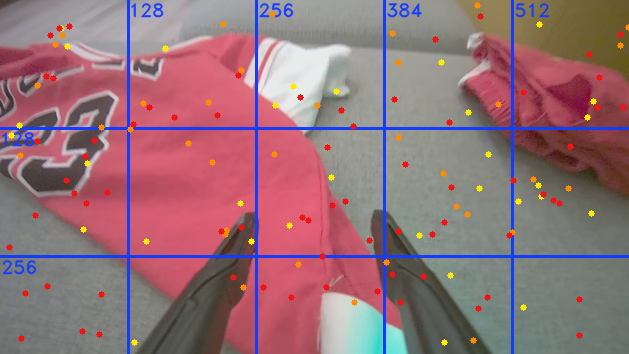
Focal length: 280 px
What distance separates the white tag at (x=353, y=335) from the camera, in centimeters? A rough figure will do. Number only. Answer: 9
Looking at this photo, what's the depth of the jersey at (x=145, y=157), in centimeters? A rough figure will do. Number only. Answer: 16
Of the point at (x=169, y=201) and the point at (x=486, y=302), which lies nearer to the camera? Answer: point at (x=486, y=302)
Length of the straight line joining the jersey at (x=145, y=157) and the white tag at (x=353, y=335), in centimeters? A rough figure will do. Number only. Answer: 15
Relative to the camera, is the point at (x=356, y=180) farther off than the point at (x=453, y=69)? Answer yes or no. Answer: No
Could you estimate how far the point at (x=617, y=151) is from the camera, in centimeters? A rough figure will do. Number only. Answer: 16
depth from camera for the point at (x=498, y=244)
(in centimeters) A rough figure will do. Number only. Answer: 15
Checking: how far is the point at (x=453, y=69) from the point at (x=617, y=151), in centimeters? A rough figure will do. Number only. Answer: 17
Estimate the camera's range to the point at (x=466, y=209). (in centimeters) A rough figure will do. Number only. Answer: 16
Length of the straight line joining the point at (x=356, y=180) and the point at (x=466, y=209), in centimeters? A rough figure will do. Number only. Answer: 7
